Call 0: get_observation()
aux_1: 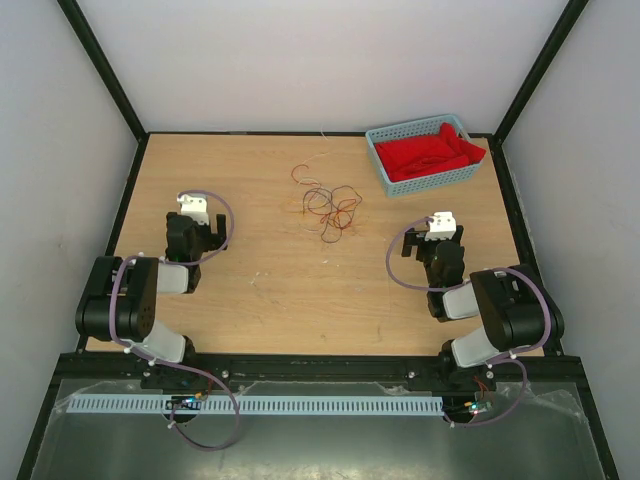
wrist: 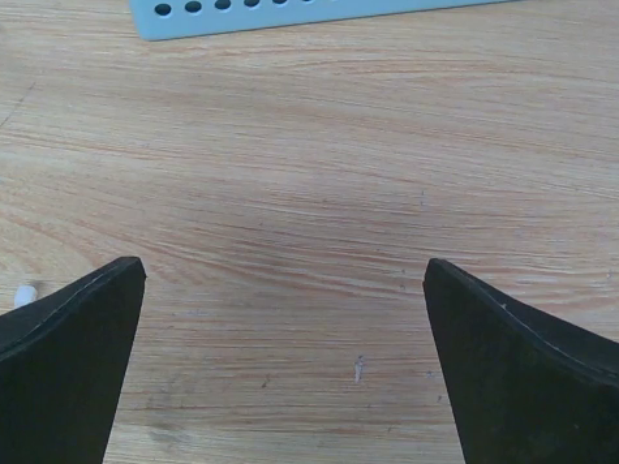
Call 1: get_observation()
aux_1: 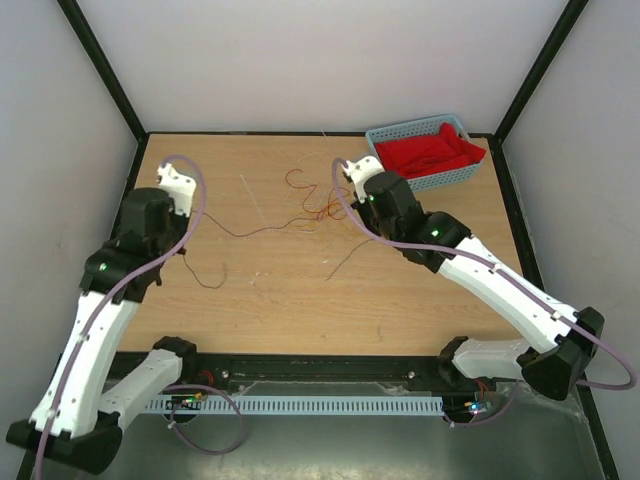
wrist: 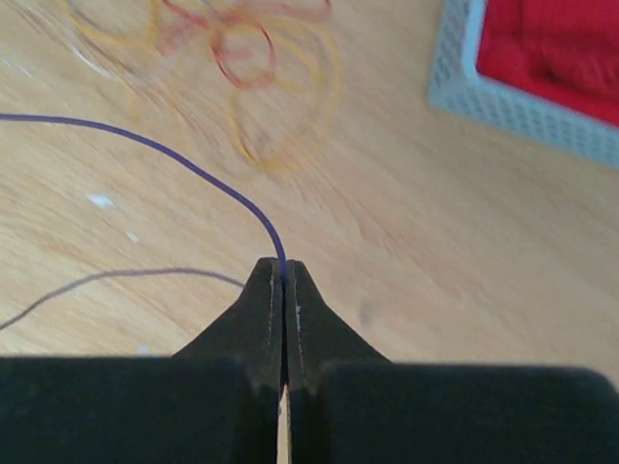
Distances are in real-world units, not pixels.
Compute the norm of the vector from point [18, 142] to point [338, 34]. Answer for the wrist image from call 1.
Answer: 26.1 cm
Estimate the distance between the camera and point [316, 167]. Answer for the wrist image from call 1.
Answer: 41.3 cm
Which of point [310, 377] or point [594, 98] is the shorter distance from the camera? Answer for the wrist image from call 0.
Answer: point [310, 377]
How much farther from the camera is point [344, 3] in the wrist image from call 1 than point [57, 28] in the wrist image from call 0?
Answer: 16.6 cm
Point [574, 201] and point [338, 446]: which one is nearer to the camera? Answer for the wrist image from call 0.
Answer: point [338, 446]
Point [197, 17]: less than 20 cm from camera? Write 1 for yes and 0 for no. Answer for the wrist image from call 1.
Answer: 0
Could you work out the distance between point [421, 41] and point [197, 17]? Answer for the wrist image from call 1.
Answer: 19.4 cm
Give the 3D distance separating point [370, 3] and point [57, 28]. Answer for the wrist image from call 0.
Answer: 16.8 cm
